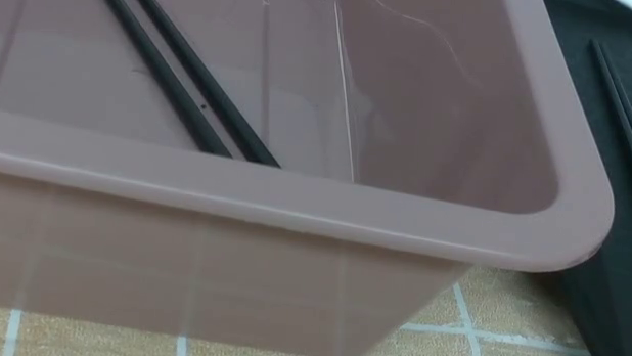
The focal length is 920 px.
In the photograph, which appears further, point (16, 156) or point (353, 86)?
point (353, 86)

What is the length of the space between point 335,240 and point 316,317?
0.148 ft

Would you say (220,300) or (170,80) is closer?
(220,300)

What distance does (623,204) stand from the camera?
1.256 ft

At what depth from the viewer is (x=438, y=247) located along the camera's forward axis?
202 mm

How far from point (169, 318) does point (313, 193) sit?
81mm

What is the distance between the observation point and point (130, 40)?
14.28 inches

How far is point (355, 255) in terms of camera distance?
8.71 inches

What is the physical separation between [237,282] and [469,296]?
11.1 cm

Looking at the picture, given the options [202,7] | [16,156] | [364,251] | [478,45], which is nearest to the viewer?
[16,156]

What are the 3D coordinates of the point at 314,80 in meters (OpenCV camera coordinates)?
(-0.001, -0.040, 0.382)

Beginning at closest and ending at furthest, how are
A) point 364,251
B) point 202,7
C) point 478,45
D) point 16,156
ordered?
point 16,156 < point 364,251 < point 478,45 < point 202,7

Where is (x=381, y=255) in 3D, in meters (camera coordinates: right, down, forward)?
(0.016, 0.019, 0.221)

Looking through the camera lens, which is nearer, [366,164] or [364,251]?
[364,251]

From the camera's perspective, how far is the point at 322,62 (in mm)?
393

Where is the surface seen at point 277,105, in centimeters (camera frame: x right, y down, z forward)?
(-1.5, -2.8, 36.2)

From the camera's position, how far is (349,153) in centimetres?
35.4

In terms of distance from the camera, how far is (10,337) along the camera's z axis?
248 millimetres

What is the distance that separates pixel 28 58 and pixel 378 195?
185mm

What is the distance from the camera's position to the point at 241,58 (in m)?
0.38

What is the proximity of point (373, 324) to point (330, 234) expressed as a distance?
0.07 m

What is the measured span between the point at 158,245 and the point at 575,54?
0.30 meters

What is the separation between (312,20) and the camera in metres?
0.41
